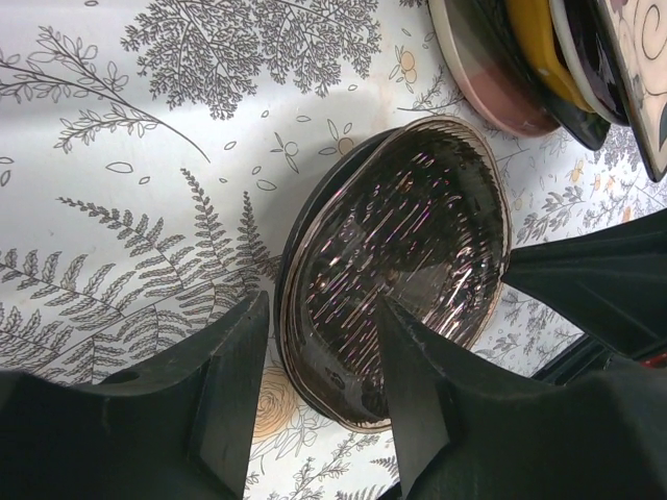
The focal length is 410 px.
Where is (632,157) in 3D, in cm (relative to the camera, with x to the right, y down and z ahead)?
(31.5, -9.9, 41.4)

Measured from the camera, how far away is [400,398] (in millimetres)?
104

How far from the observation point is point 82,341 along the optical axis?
151 mm

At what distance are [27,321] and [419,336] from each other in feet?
0.43

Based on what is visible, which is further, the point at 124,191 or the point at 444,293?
the point at 444,293

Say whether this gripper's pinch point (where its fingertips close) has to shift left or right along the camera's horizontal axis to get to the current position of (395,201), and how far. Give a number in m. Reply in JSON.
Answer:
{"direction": "right", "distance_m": 0.034}

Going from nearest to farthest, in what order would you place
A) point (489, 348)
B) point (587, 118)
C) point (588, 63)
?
point (588, 63) → point (587, 118) → point (489, 348)

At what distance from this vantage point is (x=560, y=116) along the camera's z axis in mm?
255

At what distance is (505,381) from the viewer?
7.1 centimetres

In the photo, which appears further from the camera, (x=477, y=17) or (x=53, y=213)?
(x=477, y=17)

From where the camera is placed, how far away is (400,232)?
0.20 metres

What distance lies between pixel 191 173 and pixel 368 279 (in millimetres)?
90

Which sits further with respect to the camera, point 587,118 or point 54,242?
point 587,118

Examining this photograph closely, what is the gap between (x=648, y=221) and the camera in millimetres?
208

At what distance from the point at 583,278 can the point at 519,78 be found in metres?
0.13

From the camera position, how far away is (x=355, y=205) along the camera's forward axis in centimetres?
17.2

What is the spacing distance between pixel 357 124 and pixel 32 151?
13.8 cm

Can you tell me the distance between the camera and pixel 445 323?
230mm

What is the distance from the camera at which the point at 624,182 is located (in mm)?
415

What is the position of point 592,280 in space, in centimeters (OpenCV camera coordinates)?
(13.9, 1.4, 21.1)

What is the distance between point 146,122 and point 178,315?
77 mm

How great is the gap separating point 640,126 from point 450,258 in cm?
12.1

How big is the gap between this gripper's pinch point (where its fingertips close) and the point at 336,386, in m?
0.05

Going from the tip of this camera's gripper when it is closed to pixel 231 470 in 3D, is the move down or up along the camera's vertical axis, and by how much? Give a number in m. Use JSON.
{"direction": "down", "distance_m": 0.033}

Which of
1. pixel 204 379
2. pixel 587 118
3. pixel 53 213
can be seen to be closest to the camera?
pixel 204 379

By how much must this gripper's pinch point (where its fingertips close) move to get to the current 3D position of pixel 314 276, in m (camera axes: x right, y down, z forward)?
(-0.003, -0.009, 0.019)

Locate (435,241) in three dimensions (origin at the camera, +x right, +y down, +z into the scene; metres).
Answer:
(0.057, -0.007, 0.212)
